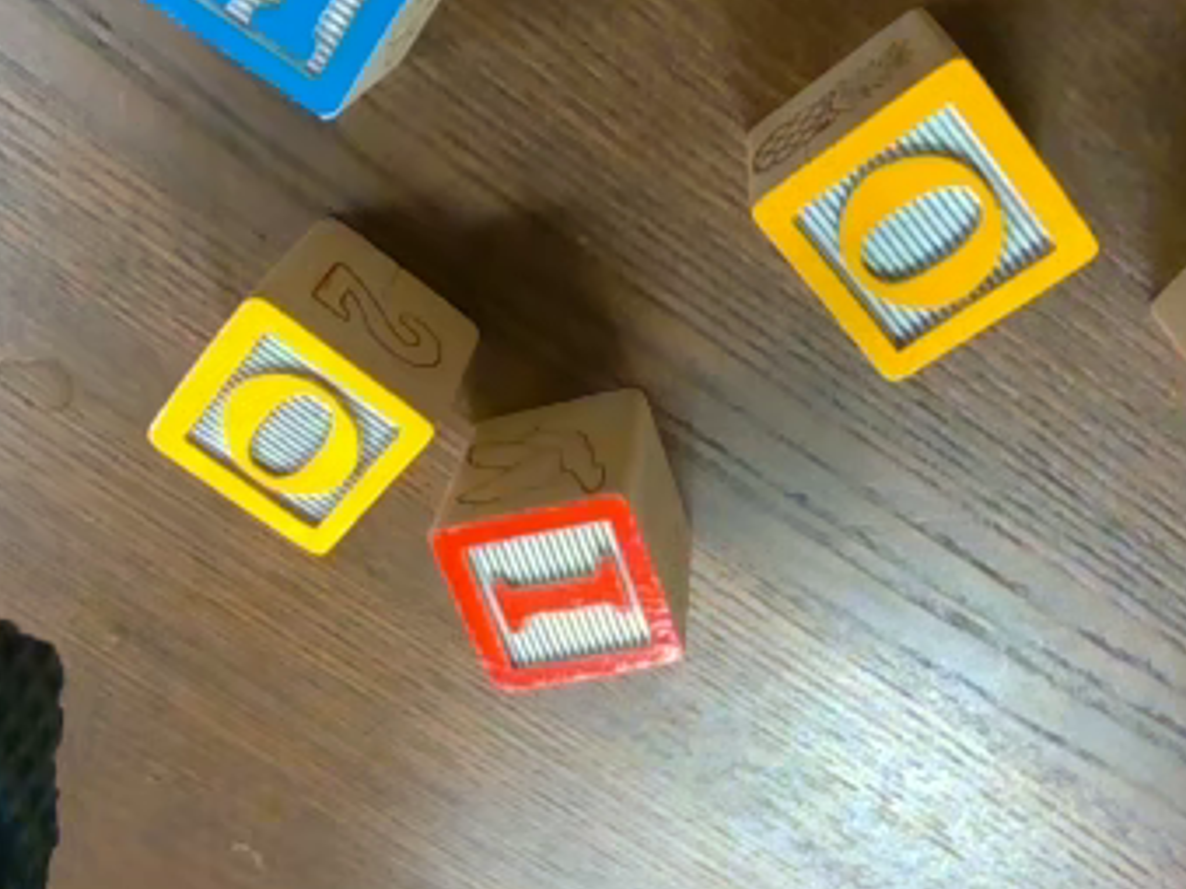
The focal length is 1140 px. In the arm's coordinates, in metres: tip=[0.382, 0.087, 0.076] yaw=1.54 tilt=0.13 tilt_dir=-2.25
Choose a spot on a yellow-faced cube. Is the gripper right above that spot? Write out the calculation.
Yellow-faced cube: pixel (914, 211)
Spot straight below the gripper: (669, 299)
Offset right in the picture ≈ 0.030 m
Offset up in the picture ≈ 0.025 m
Picture right, in the arm's axes = (cos(yaw), sin(yaw)) = (cos(1.54), sin(1.54)) = (0.031, 1.000)
Picture up, in the arm's axes = (-sin(yaw), cos(yaw)) = (-1.000, 0.031)
Move = offset right × picture right + offset up × picture up = 0.030 × (0.031, 1.000) + 0.025 × (-1.000, 0.031) = (-0.024, 0.031) m
Goal = tip + move = (0.382, 0.087) + (-0.024, 0.031) = (0.358, 0.118) m
Length of the move = √((-0.024)² + 0.031²) = 0.039 m
Lined up (within 0.02 m)? 0.039 ≥ 0.02, so no
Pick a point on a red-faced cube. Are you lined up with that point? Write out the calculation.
Red-faced cube: pixel (565, 537)
Spot straight below the gripper: (669, 299)
Offset right in the picture ≈ -0.012 m
Offset up in the picture ≈ -0.024 m
Picture right, in the arm's axes = (cos(yaw), sin(yaw)) = (cos(1.54), sin(1.54)) = (0.031, 1.000)
Picture up, in the arm's axes = (-sin(yaw), cos(yaw)) = (-1.000, 0.031)
Move = offset right × picture right + offset up × picture up = -0.012 × (0.031, 1.000) + (-0.024) × (-1.000, 0.031) = (0.024, -0.013) m
Goal = tip + move = (0.382, 0.087) + (0.024, -0.013) = (0.406, 0.074) m
Length of the move = √(0.024² + (-0.013)²) = 0.027 m
Lined up (within 0.02 m)? 0.027 ≥ 0.02, so no
